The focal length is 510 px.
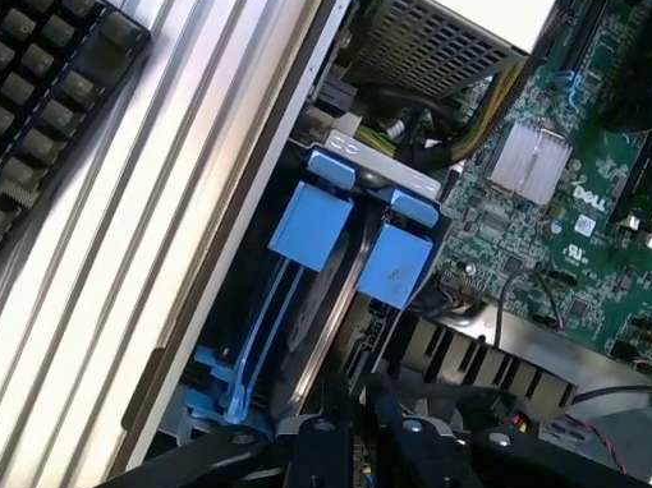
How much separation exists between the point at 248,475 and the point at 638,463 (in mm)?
281

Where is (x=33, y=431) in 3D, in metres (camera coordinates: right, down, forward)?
(-0.193, 0.124, 0.329)

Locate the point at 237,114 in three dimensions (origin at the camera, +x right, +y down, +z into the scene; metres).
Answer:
(-0.058, -0.084, 0.324)

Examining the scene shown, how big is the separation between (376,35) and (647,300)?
28.5cm

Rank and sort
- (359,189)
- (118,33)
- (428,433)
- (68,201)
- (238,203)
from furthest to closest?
(68,201) > (118,33) > (359,189) > (238,203) > (428,433)

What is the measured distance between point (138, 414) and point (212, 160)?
197mm

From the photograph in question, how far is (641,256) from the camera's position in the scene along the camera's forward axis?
0.353 metres

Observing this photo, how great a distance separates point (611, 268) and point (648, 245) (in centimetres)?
2.8

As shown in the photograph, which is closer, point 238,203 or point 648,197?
point 238,203

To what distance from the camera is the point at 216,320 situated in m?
0.219

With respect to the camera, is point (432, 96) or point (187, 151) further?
point (187, 151)

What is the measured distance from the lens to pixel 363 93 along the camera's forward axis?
23.8 cm

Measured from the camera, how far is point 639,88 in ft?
0.966

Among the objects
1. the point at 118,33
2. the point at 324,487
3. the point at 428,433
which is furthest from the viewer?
the point at 118,33

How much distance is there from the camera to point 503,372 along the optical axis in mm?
263

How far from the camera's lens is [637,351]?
0.344 metres

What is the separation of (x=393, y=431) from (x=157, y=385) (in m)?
0.085

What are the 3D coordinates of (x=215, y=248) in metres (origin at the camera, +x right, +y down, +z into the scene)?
(-0.035, 0.001, 0.160)

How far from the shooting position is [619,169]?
344mm

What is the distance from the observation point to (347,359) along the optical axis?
18.9cm

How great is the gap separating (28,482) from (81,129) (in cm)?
23.6

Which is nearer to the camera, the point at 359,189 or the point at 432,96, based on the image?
the point at 359,189

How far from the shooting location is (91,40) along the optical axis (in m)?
0.277
